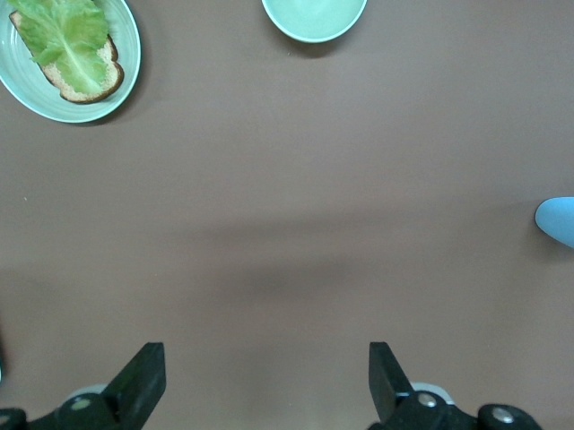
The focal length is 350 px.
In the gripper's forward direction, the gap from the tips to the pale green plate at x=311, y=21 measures 32.5 cm.
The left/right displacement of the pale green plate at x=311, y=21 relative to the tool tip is 3.9 cm right.
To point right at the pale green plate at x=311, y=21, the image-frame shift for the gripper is up.
